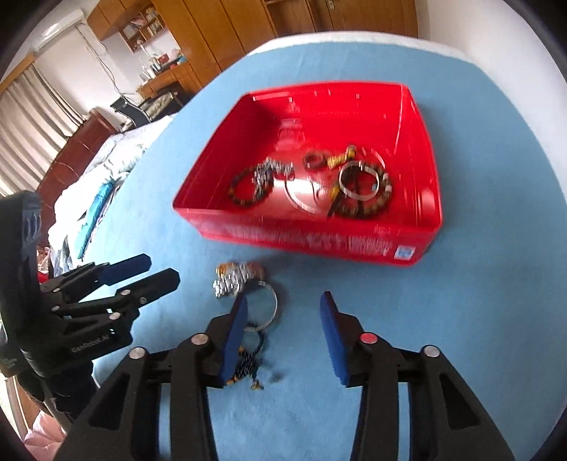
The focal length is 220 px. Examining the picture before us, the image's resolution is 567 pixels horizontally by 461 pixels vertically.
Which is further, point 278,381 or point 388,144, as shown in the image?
point 388,144

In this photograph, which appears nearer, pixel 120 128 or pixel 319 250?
pixel 319 250

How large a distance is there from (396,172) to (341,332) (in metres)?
0.215

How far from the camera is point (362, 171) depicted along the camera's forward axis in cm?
23.1

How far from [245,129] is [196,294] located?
25.0cm

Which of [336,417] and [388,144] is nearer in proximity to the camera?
[336,417]

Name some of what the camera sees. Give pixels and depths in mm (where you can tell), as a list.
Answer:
- red tray (312, 241): 185 mm
- silver bangle (269, 305)
- silver watch band (232, 278)
- dark beaded string (248, 362)

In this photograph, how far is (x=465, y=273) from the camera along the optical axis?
15.4 cm

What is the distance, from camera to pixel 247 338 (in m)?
0.190

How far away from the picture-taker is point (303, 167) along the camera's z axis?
265mm

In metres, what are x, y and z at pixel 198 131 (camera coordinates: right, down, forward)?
(-0.184, -0.238, 0.403)

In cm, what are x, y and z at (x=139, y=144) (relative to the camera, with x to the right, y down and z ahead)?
(-94.8, -64.0, 110.3)

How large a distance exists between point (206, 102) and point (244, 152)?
34.1cm

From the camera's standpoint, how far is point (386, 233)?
0.456 ft

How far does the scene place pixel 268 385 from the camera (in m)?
0.164

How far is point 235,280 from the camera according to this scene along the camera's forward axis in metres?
0.202

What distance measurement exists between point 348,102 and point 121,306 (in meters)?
0.346

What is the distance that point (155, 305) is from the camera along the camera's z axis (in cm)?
23.5
